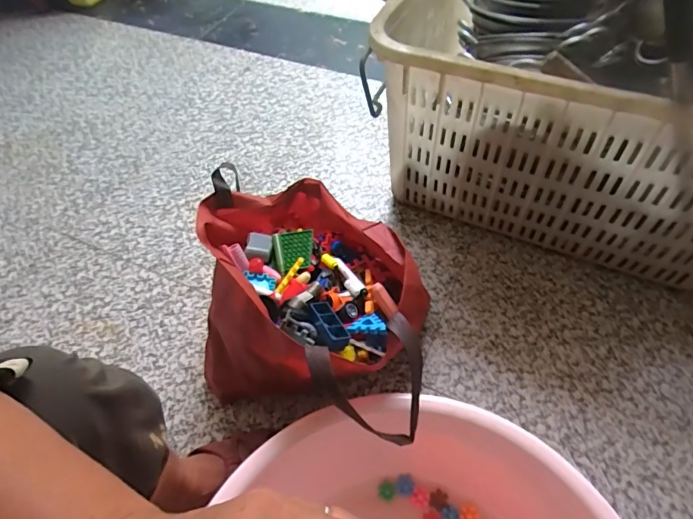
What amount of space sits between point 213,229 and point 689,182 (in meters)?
0.688

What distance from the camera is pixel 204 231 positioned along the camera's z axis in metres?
0.634

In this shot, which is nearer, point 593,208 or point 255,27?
point 593,208

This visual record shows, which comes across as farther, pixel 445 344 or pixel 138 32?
pixel 138 32

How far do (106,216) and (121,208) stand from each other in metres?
0.038

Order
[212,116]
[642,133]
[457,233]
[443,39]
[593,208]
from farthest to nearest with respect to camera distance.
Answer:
1. [212,116]
2. [443,39]
3. [457,233]
4. [593,208]
5. [642,133]

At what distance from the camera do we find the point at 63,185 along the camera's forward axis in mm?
1111

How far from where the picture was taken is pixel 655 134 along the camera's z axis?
24.10 inches

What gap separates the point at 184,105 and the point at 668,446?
137.6 cm

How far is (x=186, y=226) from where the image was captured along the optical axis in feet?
3.272

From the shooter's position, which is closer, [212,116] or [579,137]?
[579,137]

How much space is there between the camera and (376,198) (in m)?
1.022

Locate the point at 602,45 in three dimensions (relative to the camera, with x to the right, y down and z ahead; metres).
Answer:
(0.409, -0.342, 0.718)

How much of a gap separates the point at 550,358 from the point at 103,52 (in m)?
1.681

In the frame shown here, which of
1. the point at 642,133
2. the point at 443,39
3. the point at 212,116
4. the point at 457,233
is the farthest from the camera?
the point at 212,116

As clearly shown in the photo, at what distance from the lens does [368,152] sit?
1.127 m

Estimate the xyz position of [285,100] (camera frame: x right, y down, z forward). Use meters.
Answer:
(-0.175, -0.454, 1.283)

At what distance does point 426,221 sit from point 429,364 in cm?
33.4

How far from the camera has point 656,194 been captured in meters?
0.680

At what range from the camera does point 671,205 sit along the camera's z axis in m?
0.683

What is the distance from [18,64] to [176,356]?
1507mm

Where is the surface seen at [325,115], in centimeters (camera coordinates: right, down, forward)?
(-5.7, -39.5, 122.8)

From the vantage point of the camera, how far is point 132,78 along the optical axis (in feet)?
4.798
